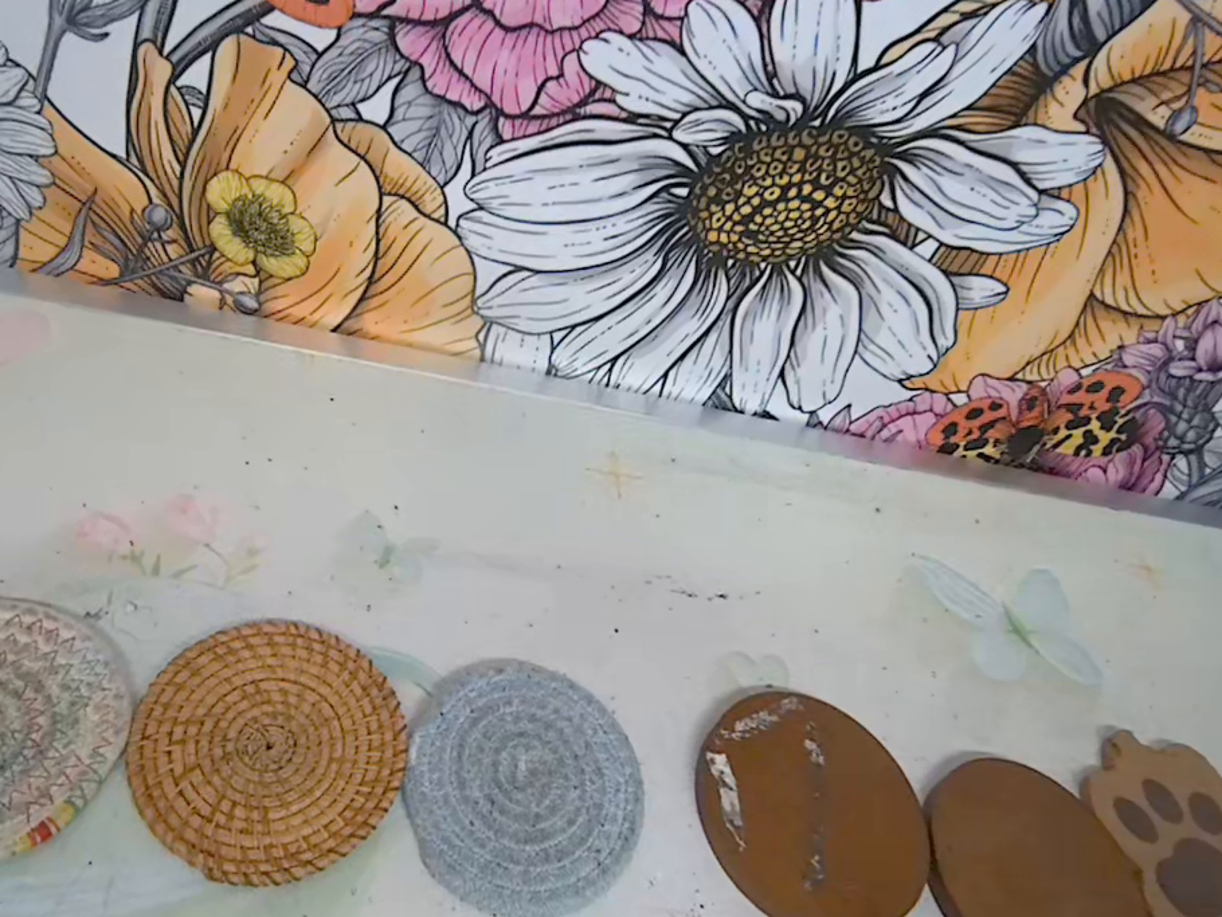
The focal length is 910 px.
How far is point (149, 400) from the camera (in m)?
0.462
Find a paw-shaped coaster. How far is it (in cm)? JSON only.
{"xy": [1198, 857], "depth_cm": 45.8}
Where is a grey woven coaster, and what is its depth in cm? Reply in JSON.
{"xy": [524, 790], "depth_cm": 38.1}
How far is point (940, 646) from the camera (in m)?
0.510
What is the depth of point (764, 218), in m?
0.510
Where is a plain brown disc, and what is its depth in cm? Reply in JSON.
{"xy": [1037, 884], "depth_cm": 41.6}
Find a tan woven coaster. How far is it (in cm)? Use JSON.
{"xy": [265, 749], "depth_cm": 36.2}
